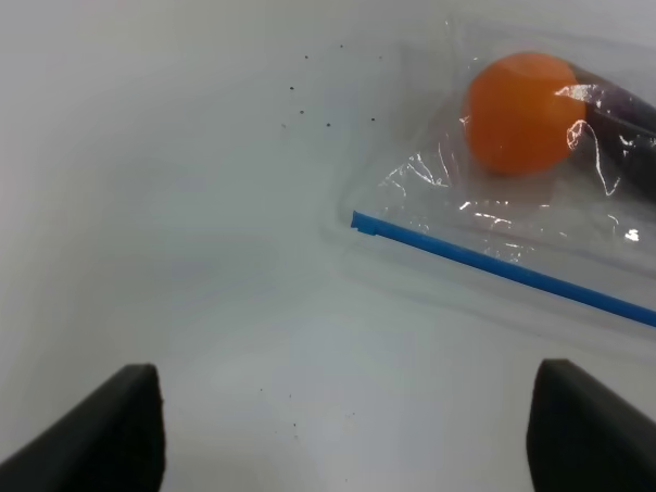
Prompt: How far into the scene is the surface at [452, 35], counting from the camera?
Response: 0.465 m

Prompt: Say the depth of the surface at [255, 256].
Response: 0.402 m

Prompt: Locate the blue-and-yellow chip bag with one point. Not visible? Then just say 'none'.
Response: none

